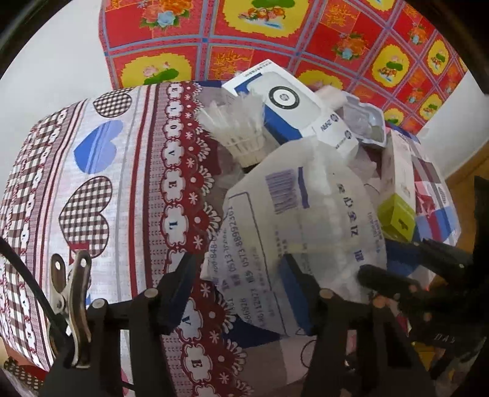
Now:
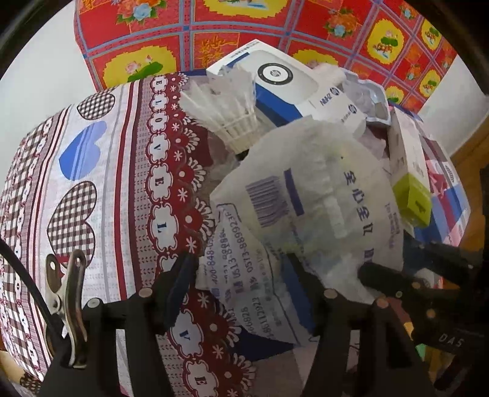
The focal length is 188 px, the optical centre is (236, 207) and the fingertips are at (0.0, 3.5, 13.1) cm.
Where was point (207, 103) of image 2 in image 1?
[222, 121]
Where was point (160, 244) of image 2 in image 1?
[171, 239]
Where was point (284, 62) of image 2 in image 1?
[293, 87]
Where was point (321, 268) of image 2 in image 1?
[315, 268]
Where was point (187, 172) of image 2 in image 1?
[198, 179]
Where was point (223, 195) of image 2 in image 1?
[232, 201]
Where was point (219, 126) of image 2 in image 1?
[231, 143]
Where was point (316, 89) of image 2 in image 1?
[318, 115]
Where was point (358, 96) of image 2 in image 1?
[356, 119]
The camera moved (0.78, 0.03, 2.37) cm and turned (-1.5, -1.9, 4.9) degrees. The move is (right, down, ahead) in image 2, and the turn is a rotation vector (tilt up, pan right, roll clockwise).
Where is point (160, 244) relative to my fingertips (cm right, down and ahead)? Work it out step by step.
Same point in image 1: (171, 239)
Lens distortion: small
Without the rotation = (171, 239) rotated by (1.5, 1.9, -4.9) degrees = (181, 239)
Disparity in x = 181 - 160 = 21 px
Pixels from centre = 181 - 236 = -55 px
Depth = (focal length × move right - pixels from centre × move ahead) / disparity = (188 × 0.78 - (-55) × 2.37) / 21 = (146.64 - (-130.35)) / 21 = 276.99 / 21 = 13.2 cm
Right of the camera ≈ -5.8 cm
Down from the camera ≈ 2.8 cm
From the fingertips = (right, down, depth) - fingertips = (-5.8, 2.8, 13.2) - (0.0, 3.5, 13.1) = (-5.8, -0.7, 0.1) cm
Between the fingers? no
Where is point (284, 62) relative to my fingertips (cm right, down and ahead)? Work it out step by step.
Same point in image 1: (293, 87)
Lens distortion: too large to triangulate
Depth ≈ 14.0 cm
Right of the camera ≈ 4.7 cm
Down from the camera ≈ -14.4 cm
From the fingertips = (right, down, depth) - fingertips = (4.7, -14.4, 14.0) - (0.0, 3.5, 13.1) = (4.7, -17.9, 0.9) cm
Between the fingers? no
